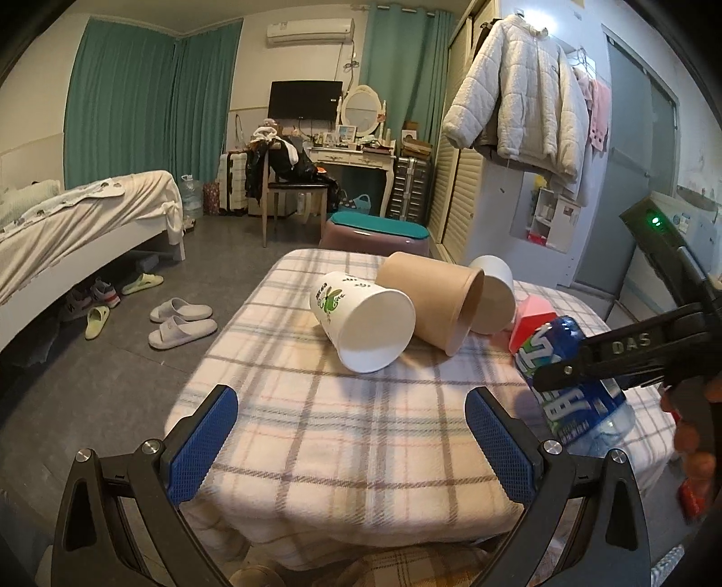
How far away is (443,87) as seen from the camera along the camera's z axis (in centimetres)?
189.6

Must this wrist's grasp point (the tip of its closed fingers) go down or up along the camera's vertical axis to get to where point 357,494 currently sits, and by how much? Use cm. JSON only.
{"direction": "down", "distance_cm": 7.3}

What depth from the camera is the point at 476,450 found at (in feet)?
0.540

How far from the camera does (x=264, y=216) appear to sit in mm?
1715

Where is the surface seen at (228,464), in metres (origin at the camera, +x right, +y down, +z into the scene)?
(-0.075, 0.095, 0.139)

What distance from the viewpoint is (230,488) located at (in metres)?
0.126

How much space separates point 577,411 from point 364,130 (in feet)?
8.949

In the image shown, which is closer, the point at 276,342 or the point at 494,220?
the point at 276,342

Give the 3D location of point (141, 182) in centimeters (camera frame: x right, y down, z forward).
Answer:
(-109.5, -65.9, 102.7)

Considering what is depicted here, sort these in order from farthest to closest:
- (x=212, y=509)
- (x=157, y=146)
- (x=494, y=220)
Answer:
1. (x=157, y=146)
2. (x=494, y=220)
3. (x=212, y=509)

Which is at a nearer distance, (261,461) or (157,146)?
(261,461)

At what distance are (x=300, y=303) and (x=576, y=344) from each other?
269mm

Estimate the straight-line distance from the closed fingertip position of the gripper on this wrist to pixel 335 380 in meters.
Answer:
0.088

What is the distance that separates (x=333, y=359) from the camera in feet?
0.779

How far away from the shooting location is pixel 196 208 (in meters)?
2.324

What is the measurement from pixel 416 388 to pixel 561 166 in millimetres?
1131

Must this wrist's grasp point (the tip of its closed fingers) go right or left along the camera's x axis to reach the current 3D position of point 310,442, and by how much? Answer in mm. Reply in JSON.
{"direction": "left", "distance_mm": 26}

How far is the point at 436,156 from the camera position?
7.111ft

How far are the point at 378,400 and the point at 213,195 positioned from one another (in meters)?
2.965

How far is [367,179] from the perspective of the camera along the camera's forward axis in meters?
2.332

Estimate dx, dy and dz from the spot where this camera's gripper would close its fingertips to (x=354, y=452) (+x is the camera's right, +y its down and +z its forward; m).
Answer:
(0.003, 0.057, 0.031)

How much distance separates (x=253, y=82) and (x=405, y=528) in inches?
134.02

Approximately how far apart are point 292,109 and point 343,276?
282.3 centimetres

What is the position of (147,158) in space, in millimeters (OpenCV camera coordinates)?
(-2445, -1810, 2291)

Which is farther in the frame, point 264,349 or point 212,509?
point 264,349

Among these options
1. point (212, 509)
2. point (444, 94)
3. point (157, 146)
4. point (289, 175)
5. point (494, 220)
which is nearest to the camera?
point (212, 509)

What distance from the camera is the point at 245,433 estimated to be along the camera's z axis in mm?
161
